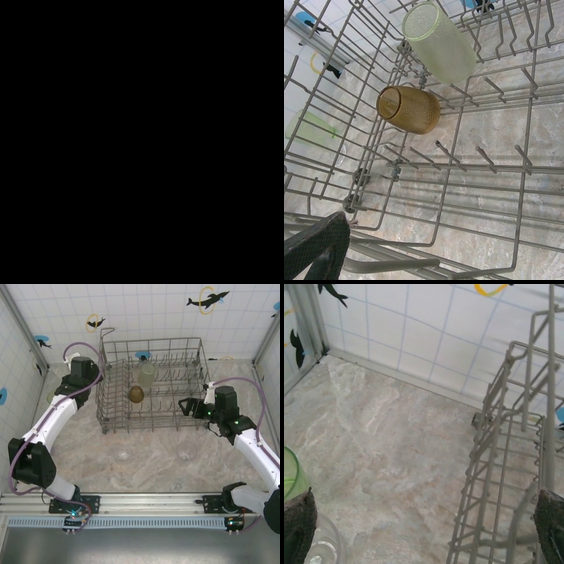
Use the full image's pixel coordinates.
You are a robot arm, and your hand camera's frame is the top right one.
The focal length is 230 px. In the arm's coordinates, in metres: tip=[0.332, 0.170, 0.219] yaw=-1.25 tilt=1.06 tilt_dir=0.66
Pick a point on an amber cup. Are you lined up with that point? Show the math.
Amber cup: at (407, 109)
Spot straight below the gripper: (555, 251)
Error right in the image: about -0.142 m
Error up in the image: about 0.179 m
Image right, in the arm's axes = (cos(yaw), sin(yaw)) = (cos(-1.25), sin(-1.25)) = (0.315, -0.949)
Image up, in the arm's axes = (-sin(yaw), cos(yaw)) = (0.949, 0.315)
Move = error right * image right + error up * image up = -0.142 * (0.315, -0.949) + 0.179 * (0.949, 0.315) = (0.125, 0.191) m
Goal = tip + move = (0.332, 0.170) + (0.125, 0.191) = (0.457, 0.361) m
Length of the move = sqrt(0.125^2 + 0.191^2) = 0.228 m
Lined up (within 0.02 m)? 0.228 >= 0.02, so no
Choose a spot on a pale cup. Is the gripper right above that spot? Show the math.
Pale cup: at (440, 41)
Spot straight below the gripper: (555, 251)
Error right in the image: about -0.069 m
Error up in the image: about 0.244 m
Image right, in the arm's axes = (cos(yaw), sin(yaw)) = (cos(-1.25), sin(-1.25)) = (0.315, -0.949)
Image up, in the arm's axes = (-sin(yaw), cos(yaw)) = (0.949, 0.315)
Move = error right * image right + error up * image up = -0.069 * (0.315, -0.949) + 0.244 * (0.949, 0.315) = (0.210, 0.142) m
Goal = tip + move = (0.332, 0.170) + (0.210, 0.142) = (0.542, 0.312) m
Length of the move = sqrt(0.210^2 + 0.142^2) = 0.254 m
Lined up (within 0.02 m)? 0.254 >= 0.02, so no
